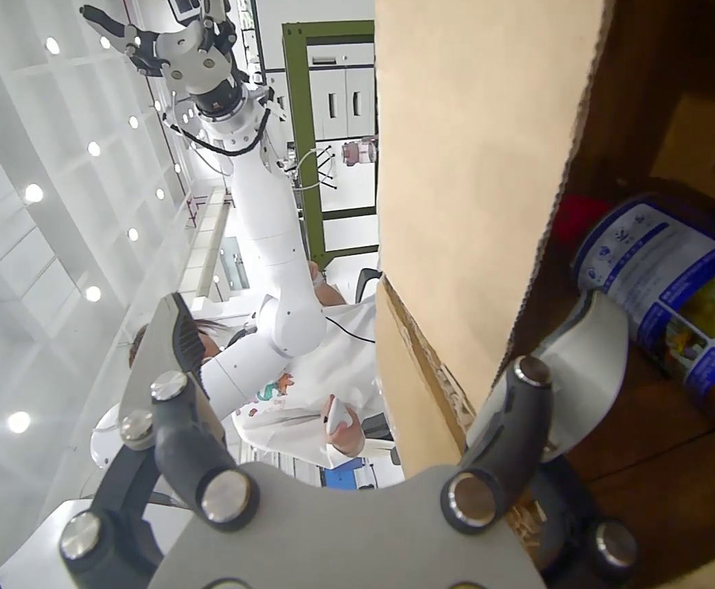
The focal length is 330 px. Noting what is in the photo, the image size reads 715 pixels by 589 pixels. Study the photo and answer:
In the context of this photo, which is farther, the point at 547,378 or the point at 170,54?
the point at 170,54

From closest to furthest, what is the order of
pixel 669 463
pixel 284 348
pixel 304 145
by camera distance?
1. pixel 669 463
2. pixel 284 348
3. pixel 304 145

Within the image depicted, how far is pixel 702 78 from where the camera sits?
0.435 feet

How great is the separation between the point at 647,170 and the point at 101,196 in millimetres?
6488

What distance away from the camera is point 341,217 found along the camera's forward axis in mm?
1302

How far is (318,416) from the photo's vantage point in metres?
0.798

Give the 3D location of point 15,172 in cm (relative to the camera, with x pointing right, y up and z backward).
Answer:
(-422.8, 148.9, -367.8)

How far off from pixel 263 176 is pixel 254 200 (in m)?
0.037

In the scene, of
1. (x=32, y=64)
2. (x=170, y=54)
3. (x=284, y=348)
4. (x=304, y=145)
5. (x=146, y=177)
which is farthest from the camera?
(x=146, y=177)

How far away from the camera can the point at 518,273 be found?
0.273 feet

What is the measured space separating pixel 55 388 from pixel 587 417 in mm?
5688

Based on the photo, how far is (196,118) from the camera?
1.322 ft

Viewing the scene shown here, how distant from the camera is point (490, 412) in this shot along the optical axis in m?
0.079

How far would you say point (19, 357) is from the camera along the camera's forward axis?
3.653 metres

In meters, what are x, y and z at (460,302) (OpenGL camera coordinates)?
(0.037, -0.003, -0.121)

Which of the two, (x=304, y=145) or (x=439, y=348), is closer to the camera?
(x=439, y=348)

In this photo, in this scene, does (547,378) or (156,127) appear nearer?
(547,378)

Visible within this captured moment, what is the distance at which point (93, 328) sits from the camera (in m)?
4.706

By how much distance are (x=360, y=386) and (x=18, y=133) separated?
18.140 ft

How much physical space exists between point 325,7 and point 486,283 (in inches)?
65.34

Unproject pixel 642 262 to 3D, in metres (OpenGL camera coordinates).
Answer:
(0.120, 0.013, -0.129)

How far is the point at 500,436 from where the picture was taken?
0.231 ft

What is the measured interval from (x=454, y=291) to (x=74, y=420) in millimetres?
5861
